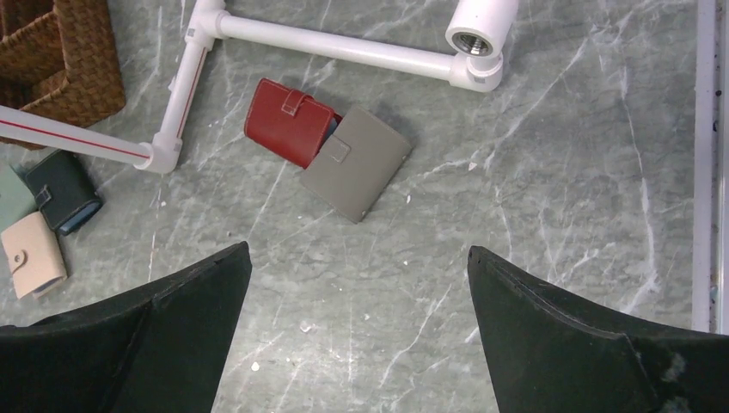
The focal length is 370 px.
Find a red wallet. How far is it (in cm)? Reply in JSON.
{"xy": [290, 120], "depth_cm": 41.8}
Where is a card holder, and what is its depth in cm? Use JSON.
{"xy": [28, 237], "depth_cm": 52.5}
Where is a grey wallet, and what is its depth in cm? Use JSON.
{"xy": [350, 171], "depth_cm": 39.0}
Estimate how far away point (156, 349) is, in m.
0.084
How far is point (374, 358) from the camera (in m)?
0.397
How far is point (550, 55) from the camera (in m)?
0.379
